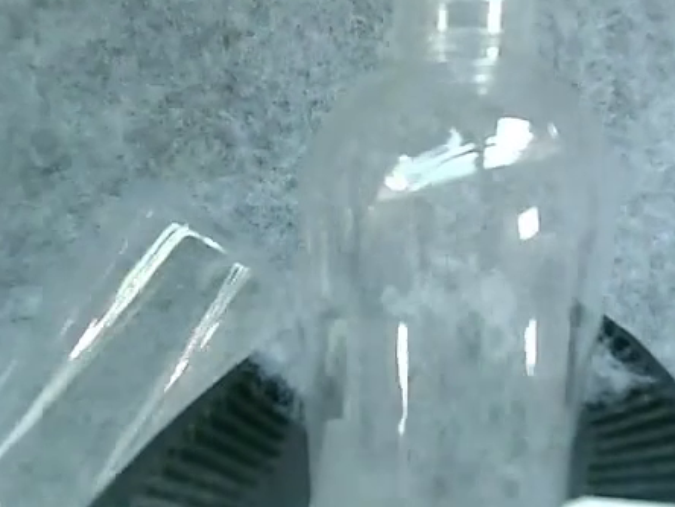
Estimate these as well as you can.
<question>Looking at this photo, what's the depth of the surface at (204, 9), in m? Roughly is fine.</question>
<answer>0.16</answer>
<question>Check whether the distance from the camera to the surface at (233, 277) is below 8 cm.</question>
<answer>No</answer>
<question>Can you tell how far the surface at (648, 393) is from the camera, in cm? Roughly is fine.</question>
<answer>10</answer>
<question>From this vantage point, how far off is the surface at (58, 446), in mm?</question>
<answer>164</answer>
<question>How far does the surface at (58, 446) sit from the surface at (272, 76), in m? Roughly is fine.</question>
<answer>0.10</answer>
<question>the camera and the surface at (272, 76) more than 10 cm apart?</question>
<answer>Yes</answer>
